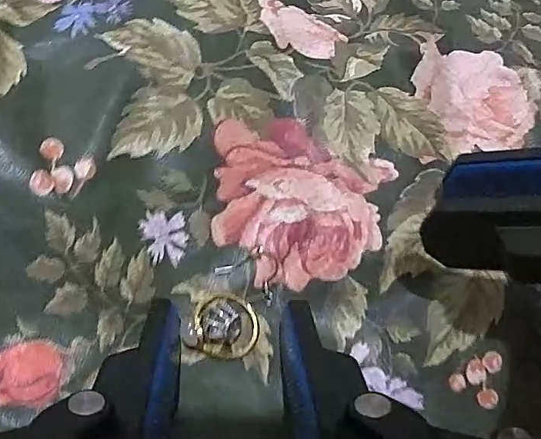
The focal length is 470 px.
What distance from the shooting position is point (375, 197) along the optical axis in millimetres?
141

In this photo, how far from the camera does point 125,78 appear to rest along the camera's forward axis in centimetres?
13.1

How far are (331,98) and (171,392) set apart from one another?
4.02 inches

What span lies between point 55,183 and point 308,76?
0.09 metres

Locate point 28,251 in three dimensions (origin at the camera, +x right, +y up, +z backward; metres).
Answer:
(-0.063, -0.009, -0.112)

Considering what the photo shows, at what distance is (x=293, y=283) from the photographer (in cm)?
13.4

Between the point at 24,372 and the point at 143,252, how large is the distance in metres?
0.05

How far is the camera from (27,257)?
4.41 inches

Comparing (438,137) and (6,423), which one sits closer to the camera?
(6,423)

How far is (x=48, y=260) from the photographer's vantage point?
114 mm

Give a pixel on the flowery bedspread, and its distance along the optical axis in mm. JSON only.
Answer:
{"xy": [93, 71], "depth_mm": 129}

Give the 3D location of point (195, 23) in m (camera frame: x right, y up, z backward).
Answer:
(-0.023, 0.063, -0.142)

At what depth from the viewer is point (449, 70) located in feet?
0.47

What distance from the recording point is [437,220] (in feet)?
0.35

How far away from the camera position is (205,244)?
0.432 ft

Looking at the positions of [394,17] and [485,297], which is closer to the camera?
[485,297]

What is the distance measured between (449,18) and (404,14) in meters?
0.02
